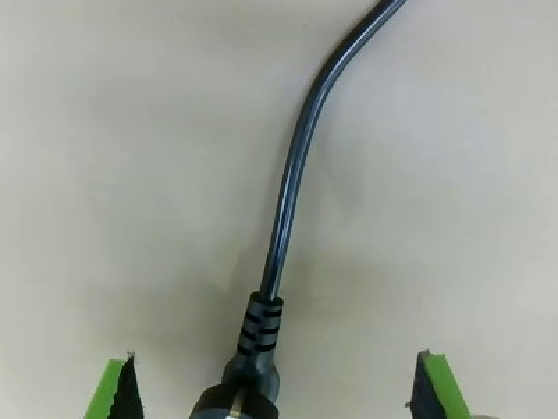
### distance from camera to pixel (191, 157) in inches? Tell me briefly.
Somewhere near 7.1 inches.

### Estimate how far pixel (362, 93) lies from pixel (135, 251) in the physical scene. (in inches) Tell me briefly.
That's roughly 4.1 inches.

### please estimate depth for pixel (135, 251)
(in inches) Tell me briefly.
Approximately 7.5 inches.

